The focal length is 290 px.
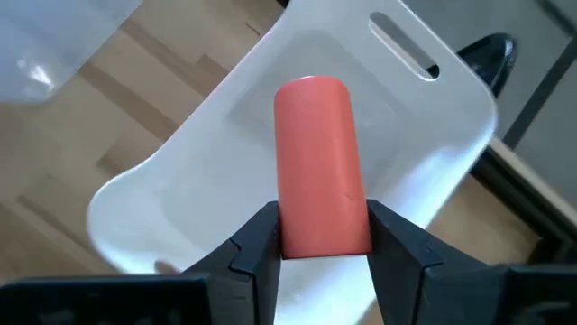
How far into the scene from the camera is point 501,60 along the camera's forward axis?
215mm

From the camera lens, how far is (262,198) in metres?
0.221

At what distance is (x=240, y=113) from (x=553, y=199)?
27.8 centimetres

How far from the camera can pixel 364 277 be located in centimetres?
16.6

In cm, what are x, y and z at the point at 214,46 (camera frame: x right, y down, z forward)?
(-6.0, -8.8, 22.1)

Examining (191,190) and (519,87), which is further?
(519,87)

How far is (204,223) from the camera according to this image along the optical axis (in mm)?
213

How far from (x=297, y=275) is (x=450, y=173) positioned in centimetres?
13.0

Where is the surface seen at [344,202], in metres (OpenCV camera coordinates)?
(0.016, 0.012, 0.091)

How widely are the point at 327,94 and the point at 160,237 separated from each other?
16.3cm

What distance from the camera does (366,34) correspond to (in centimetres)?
19.5

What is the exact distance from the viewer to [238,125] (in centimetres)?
22.0

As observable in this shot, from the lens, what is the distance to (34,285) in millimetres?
35

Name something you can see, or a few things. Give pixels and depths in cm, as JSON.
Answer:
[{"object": "red block", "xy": [317, 167], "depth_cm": 9.4}]

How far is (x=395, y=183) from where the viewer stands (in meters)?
0.221

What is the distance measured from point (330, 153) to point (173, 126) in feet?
0.515

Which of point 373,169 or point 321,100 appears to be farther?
point 373,169

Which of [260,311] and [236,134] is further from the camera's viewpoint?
[236,134]
